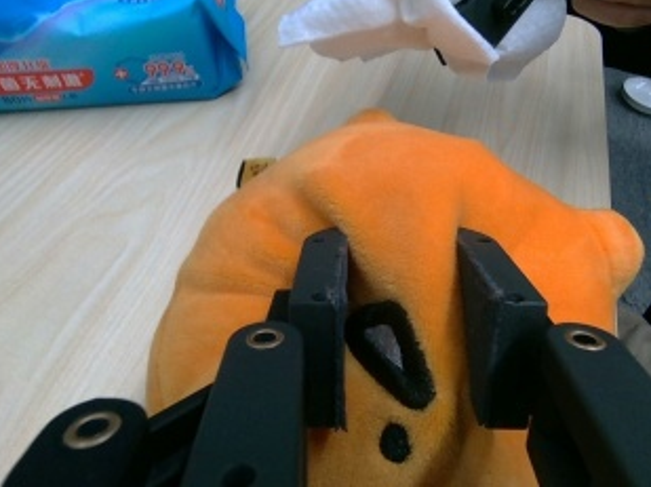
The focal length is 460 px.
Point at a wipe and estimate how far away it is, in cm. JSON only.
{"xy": [369, 17], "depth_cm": 14.4}
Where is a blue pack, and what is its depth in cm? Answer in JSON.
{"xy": [26, 45], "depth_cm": 22.0}
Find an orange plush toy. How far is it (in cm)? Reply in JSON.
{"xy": [413, 441], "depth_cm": 8.6}
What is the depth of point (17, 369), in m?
0.17
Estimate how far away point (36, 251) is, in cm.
20.5
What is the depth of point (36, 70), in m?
0.23
